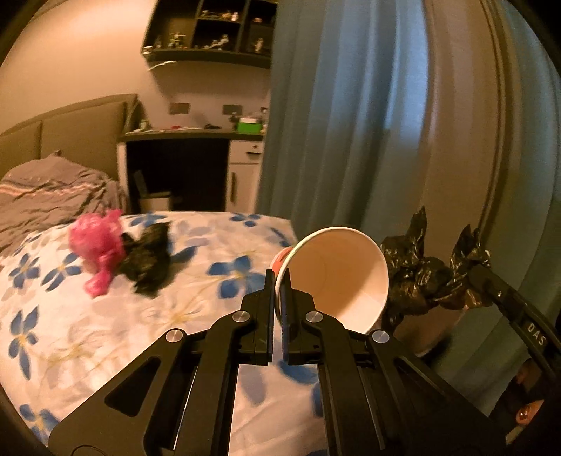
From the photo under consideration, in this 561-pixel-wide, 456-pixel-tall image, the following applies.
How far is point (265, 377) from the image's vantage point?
6.57 inches

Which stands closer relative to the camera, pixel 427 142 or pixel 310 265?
pixel 310 265

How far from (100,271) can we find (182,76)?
1.72 metres

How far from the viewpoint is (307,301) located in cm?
8.8

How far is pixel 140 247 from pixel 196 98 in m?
1.67

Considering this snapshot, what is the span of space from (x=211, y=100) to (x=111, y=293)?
174.4 cm

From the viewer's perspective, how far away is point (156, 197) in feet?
4.41

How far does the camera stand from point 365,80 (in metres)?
0.52

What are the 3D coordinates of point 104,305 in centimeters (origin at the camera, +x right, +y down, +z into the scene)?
(-21.3, 10.1, 18.4)

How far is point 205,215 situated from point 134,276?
0.23 meters

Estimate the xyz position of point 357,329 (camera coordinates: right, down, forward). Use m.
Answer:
(0.049, 0.066, 0.114)

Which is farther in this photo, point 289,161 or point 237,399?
point 289,161

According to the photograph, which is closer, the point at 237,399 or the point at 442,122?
the point at 237,399

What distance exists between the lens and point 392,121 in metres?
0.53

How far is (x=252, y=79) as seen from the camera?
1532 mm

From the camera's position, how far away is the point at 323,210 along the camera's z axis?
31.54 inches

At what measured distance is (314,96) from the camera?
76.7 cm
